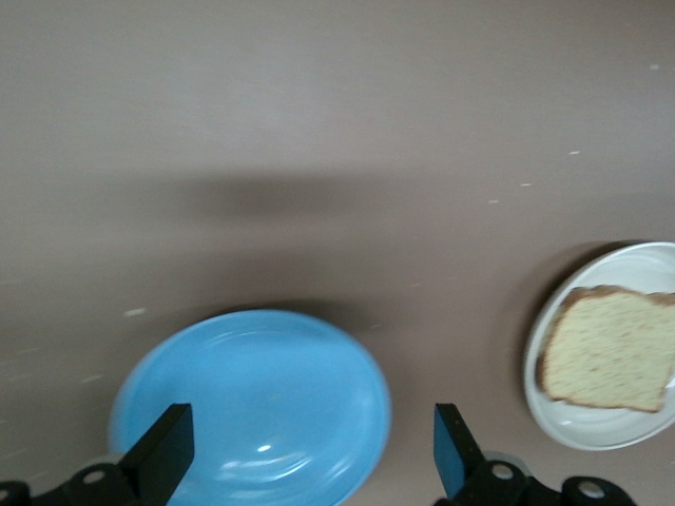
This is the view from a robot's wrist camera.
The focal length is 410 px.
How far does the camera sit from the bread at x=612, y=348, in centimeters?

36.7

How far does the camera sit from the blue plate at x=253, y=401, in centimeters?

32.1

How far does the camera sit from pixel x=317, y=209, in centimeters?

29.7

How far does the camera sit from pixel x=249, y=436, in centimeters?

32.9

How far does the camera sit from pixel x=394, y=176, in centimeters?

30.1

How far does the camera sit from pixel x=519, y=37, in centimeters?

29.3

